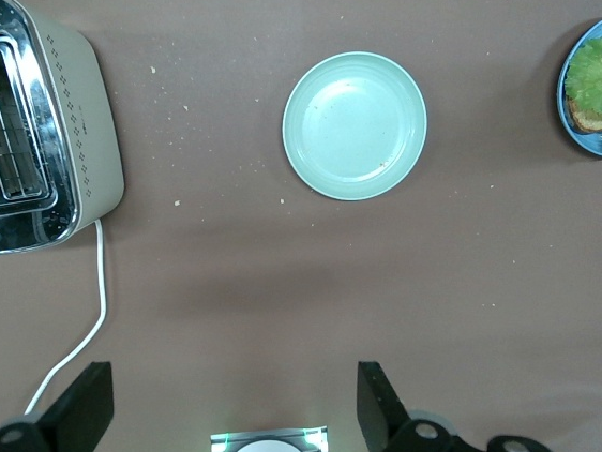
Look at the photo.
**Say the depth of the toaster at 77,133. (Unit: centimeters) Use a full sentence.**
Relative to the camera, the toaster at 77,133 sits at a depth of 43.1 cm.

**Say whether the arm needs to shift left or right to align with the toaster at 77,133. Use a full sentence.**
With respect to the fingers, the toaster at 77,133 is located on the left.

**Is it an upward or downward move in the gripper's image to point at the toaster at 77,133? Use a full sentence.**
In my own camera frame, to point at the toaster at 77,133 I have to go up.

